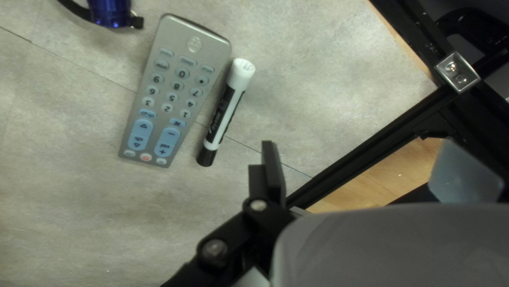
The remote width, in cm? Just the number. 4.7
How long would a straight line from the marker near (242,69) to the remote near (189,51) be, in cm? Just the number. 4.4
